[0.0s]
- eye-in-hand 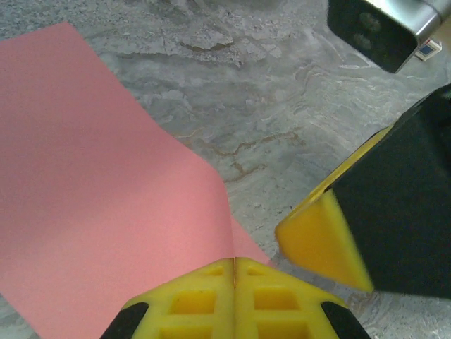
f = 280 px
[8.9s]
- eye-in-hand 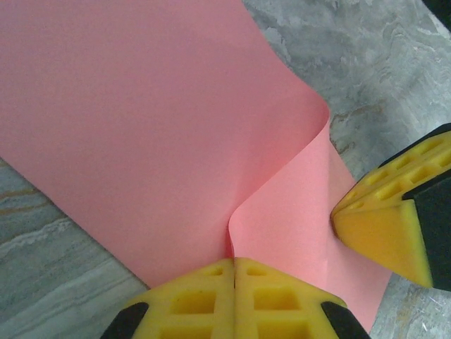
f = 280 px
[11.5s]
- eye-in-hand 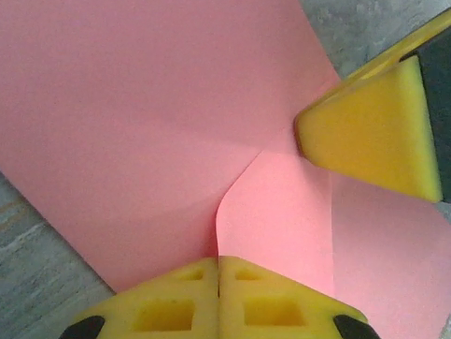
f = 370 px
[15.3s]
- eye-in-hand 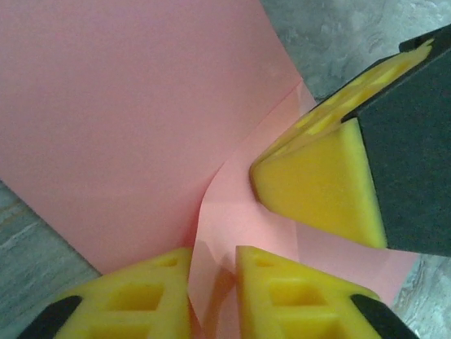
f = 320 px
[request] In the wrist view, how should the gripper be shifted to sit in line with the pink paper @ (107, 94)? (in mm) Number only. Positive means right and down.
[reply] [-28, -47]
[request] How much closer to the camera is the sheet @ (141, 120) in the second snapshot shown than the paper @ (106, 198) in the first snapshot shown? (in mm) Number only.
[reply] 50
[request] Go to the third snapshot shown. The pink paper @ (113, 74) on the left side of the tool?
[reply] Yep.
